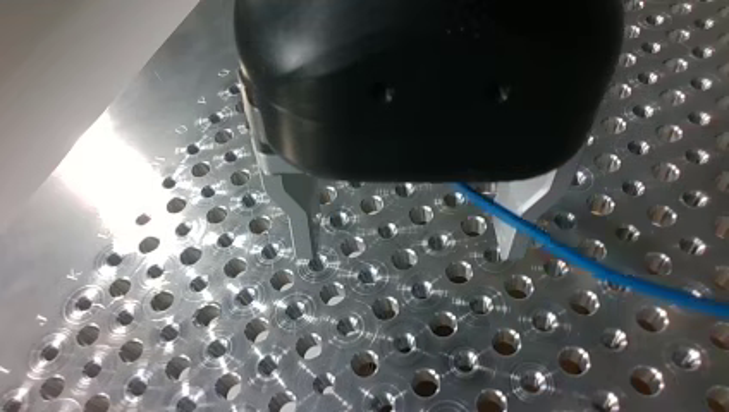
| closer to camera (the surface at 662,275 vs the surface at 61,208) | surface at 662,275 |
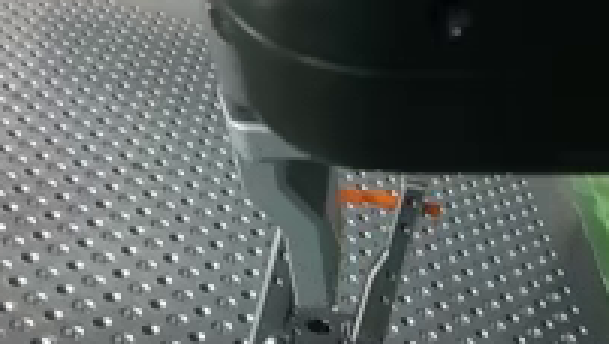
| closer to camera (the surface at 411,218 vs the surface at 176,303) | surface at 411,218 |
